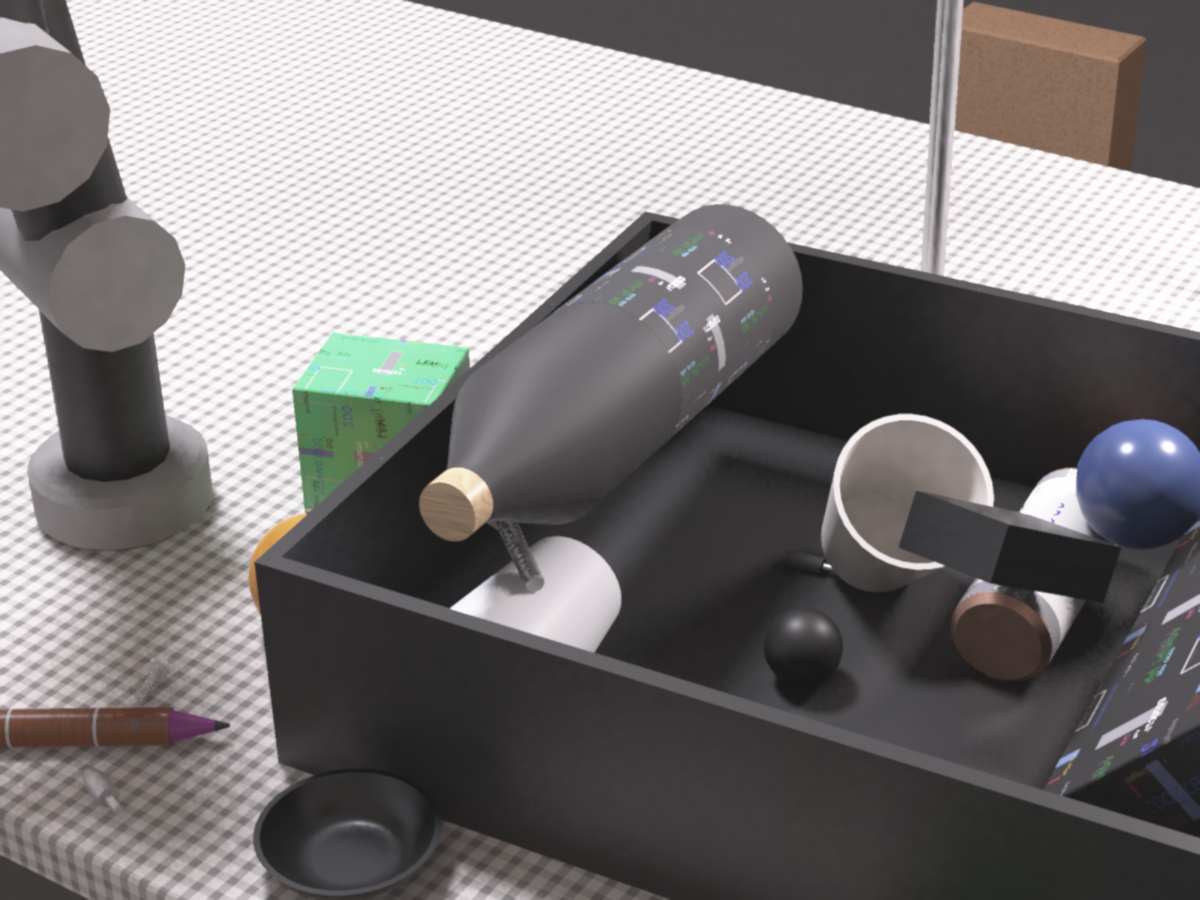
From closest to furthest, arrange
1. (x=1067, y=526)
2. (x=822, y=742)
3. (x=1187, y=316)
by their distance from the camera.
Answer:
(x=822, y=742) < (x=1067, y=526) < (x=1187, y=316)

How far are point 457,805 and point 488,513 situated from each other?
13.9cm

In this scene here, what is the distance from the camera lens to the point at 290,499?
1.33m

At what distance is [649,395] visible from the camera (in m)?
1.14

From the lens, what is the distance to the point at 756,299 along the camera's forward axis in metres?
1.24

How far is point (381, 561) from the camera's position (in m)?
1.16

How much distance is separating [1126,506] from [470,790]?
360 millimetres

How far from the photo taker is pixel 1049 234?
5.215 feet

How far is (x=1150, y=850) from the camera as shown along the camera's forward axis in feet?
2.95

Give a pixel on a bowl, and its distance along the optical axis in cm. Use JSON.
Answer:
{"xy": [347, 833], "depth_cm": 108.1}

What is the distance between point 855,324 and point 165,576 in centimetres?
41.3

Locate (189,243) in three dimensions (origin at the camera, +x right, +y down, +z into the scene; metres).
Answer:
(-0.284, -0.143, 1.602)

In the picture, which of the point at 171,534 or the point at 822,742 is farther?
the point at 171,534

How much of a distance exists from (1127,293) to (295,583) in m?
0.69

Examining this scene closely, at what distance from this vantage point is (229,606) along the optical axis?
4.072 feet

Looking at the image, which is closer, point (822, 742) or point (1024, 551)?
point (822, 742)

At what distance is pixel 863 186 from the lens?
165.8cm

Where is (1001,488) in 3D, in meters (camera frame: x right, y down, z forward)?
(0.229, 0.022, 1.318)

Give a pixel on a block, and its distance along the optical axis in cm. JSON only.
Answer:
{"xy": [1009, 547], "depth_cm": 105.8}
